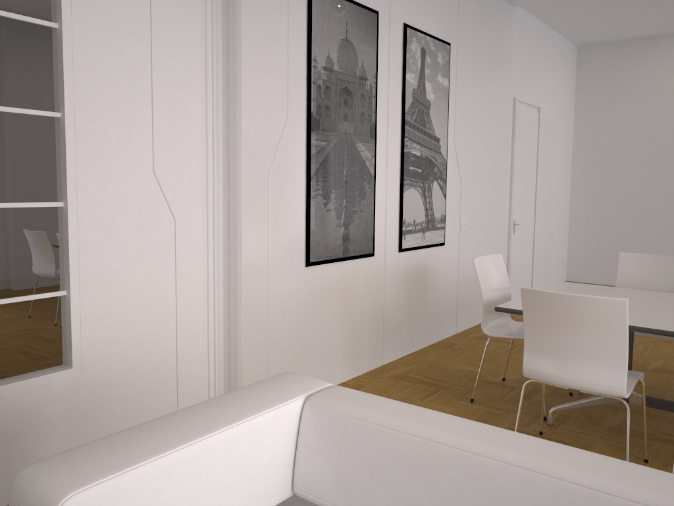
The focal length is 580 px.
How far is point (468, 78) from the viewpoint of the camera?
5.46 m

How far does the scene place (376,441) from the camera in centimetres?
136

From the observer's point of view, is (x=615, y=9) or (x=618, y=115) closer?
(x=615, y=9)

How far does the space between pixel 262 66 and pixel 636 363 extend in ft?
12.3

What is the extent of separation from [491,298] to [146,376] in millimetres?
2234

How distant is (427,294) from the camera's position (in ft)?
16.7

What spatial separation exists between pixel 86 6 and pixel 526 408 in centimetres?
335

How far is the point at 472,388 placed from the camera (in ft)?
13.4

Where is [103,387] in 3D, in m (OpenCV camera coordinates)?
(-1.15, 0.72, 2.87)

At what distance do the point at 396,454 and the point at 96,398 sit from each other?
202 centimetres

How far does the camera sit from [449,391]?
4.03m

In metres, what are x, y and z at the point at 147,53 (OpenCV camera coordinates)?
(-0.96, -0.94, 2.94)

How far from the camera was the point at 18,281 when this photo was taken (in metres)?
2.55

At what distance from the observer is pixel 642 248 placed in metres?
8.28

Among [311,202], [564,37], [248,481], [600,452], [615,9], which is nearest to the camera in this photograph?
[248,481]

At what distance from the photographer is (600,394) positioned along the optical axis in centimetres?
275

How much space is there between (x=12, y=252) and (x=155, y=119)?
3.10 ft

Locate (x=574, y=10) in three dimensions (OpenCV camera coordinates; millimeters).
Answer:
(2820, -2722, 6916)

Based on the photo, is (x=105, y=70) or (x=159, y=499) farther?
(x=105, y=70)

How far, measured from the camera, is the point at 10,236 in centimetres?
252

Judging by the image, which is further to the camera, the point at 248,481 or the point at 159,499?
the point at 248,481

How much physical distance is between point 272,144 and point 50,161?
1.24m

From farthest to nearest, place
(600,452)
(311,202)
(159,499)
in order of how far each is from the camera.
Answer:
(311,202), (600,452), (159,499)
